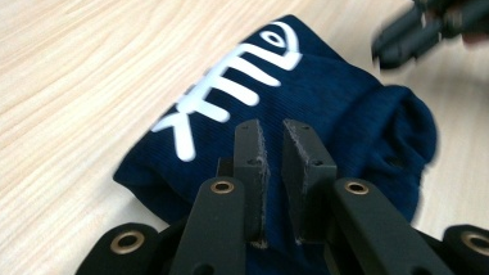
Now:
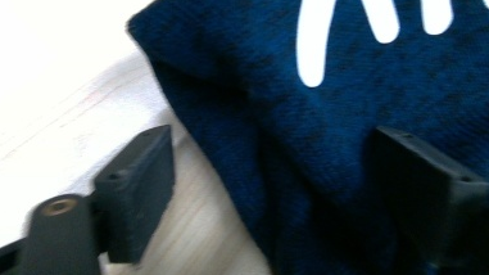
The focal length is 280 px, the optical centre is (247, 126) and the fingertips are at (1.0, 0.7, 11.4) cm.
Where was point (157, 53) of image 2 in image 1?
[127, 182]
